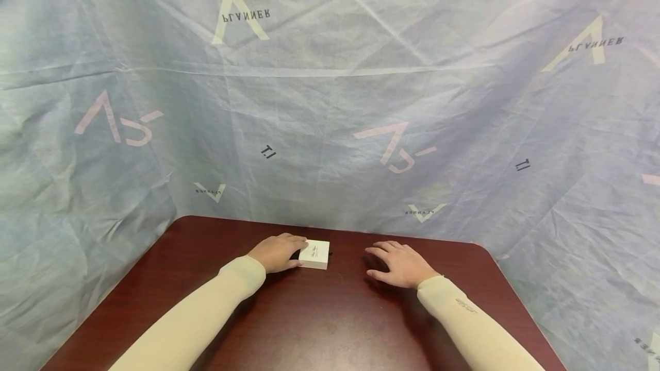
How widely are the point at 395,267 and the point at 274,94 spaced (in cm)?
49.6

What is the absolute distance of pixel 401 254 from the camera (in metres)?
0.600

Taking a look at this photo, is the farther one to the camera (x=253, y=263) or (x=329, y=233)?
(x=329, y=233)

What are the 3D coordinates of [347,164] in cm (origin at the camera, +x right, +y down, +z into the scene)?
(4.4, -5.6, 57.8)

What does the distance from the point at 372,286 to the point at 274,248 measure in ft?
0.916

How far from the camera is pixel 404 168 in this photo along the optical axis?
1.911 ft

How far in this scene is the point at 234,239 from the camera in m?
0.770

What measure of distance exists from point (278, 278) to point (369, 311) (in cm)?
24.3

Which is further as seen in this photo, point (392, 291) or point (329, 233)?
point (329, 233)

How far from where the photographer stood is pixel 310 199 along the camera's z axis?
67.4 centimetres

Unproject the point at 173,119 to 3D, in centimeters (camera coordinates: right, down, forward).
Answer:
(-35.8, -16.8, 56.0)

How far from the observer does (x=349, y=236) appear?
757mm

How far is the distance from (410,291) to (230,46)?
0.716 metres

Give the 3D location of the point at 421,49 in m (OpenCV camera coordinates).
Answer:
(0.161, -0.263, 0.424)

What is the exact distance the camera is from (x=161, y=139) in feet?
1.955

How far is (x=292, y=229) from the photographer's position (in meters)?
0.807

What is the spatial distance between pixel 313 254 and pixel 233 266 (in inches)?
9.16

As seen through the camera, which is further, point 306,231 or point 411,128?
point 306,231

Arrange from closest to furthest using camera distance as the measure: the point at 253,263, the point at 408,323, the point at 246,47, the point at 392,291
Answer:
the point at 246,47, the point at 253,263, the point at 408,323, the point at 392,291

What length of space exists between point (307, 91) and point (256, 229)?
0.534 metres

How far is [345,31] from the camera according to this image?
0.396 m

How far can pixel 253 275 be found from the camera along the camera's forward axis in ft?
1.586

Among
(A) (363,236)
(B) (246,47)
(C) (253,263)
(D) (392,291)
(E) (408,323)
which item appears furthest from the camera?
(A) (363,236)
